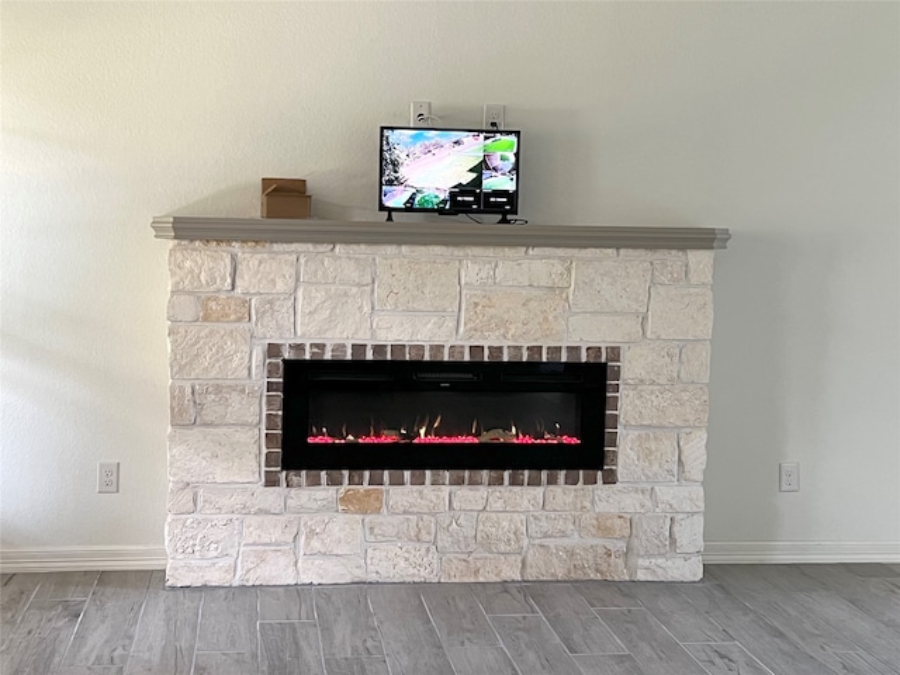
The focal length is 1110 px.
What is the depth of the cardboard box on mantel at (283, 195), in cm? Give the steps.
Endpoints: (260, 198), (311, 198)
Real span ≈ 18.2 cm
Span in the image = 311 − 260 = 51 px
Depth = focal length × real span / span in the image = 1110 × 18.2 / 51 = 396.1 cm
